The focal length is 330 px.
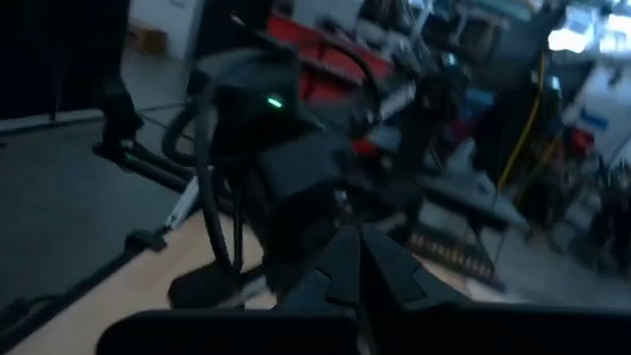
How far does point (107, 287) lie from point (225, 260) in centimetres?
35.2

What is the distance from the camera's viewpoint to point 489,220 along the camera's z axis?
0.92 metres

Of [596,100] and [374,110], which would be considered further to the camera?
[596,100]

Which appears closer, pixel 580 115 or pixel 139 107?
pixel 139 107

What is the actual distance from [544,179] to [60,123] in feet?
16.52

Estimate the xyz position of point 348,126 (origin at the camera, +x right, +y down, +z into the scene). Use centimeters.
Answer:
(3.1, -4.8, 31.4)

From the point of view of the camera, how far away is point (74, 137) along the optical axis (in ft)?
7.75

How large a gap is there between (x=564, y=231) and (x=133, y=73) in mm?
5472

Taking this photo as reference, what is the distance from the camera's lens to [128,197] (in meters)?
2.01

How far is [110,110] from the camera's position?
658 millimetres

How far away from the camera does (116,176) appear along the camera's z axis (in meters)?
2.15

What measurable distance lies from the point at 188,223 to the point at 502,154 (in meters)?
1.02

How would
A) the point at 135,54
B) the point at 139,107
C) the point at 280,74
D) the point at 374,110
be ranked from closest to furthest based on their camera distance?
the point at 280,74
the point at 374,110
the point at 139,107
the point at 135,54

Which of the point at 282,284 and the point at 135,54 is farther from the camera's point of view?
the point at 135,54

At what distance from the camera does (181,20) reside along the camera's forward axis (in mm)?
4517

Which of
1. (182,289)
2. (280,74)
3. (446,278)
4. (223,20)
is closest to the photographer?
(182,289)

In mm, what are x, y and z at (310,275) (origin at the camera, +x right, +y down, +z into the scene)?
(-1, 21, 71)

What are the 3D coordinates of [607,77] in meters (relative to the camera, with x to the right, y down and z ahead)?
(3.532, -1.206, 3.960)

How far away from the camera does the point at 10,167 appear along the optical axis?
1867 mm

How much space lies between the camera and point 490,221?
0.93m

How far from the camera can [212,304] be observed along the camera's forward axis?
19.2cm

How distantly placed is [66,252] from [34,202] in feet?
1.34

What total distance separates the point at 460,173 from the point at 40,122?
2.70m
